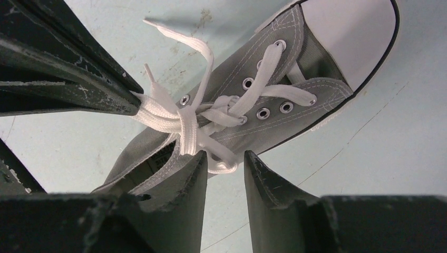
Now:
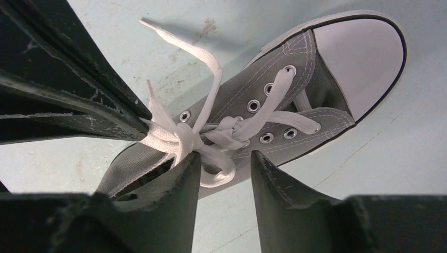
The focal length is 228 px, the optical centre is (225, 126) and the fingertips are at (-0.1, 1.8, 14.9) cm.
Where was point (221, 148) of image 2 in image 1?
[218, 126]
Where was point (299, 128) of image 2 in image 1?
[294, 101]
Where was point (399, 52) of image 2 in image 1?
[391, 15]
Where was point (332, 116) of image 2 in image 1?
[327, 86]
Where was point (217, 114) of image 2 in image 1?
[215, 95]
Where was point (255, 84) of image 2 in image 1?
[248, 62]
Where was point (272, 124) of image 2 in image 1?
[266, 98]
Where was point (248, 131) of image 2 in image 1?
[242, 107]
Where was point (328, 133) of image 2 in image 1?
[326, 105]
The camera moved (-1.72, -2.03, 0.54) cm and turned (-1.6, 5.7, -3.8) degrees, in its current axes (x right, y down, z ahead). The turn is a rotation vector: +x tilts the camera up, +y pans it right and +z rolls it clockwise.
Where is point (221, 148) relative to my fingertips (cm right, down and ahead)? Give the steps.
In image 1: (218, 126)
Lens distortion: small
Without the rotation = (218, 126) rotated by (1.6, -5.7, 3.8) degrees = (195, 118)
Parallax in y = 118 - 148 = -30 px
Pixels from centre = 118 - 126 = -8 px
Depth = (focal length * move down - pixels from centre * move ahead) / parallax = (228 * (-2.03) - (-8) * 0.54) / (-30) = (-462.84 - (-4.32)) / (-30) = -458.52 / (-30) = 15.3 cm
Right of the camera = (x - centre x) * depth / focal length = (221 - 225) * 15.3 / 228 = -0.3 cm
Down from the camera = (y - centre y) * depth / focal length = (148 - 126) * 15.3 / 228 = 1.5 cm
Offset = (right, down, depth) - fingertips = (-0.3, 1.5, 15.3) - (-0.1, 1.8, 14.9) = (-0.2, -0.3, 0.4) cm
If I closed now, would that point be between the fingertips? yes
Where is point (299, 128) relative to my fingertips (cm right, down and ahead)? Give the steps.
In image 1: (294, 101)
Lens distortion: small
Without the rotation = (294, 101) rotated by (1.6, -5.7, 3.8) degrees = (272, 99)
Parallax in y = 99 - 128 = -29 px
Pixels from centre = 99 - 126 = -27 px
Depth = (focal length * move down - pixels from centre * move ahead) / parallax = (228 * (-2.03) - (-27) * 0.54) / (-29) = (-462.84 - (-14.58)) / (-29) = -448.26 / (-29) = 15.5 cm
Right of the camera = (x - centre x) * depth / focal length = (299 - 225) * 15.5 / 228 = 5.0 cm
Down from the camera = (y - centre y) * depth / focal length = (128 - 126) * 15.5 / 228 = 0.1 cm
Offset = (right, down, depth) - fingertips = (5.0, 0.1, 15.5) - (-0.1, 1.8, 14.9) = (5.1, -1.7, 0.6) cm
If I closed now, would that point be between the fingertips? no
